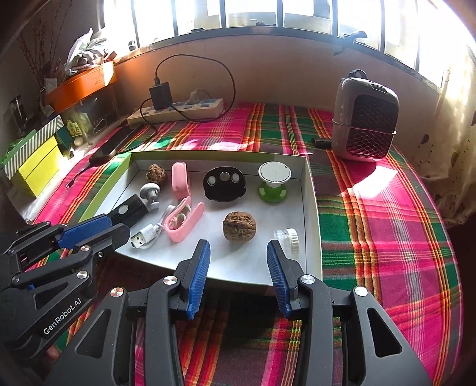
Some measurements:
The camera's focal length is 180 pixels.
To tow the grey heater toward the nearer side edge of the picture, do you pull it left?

No.

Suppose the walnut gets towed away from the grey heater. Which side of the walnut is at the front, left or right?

Left.

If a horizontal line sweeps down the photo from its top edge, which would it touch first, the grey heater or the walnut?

The grey heater.

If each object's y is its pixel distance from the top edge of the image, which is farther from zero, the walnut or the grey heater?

The walnut.

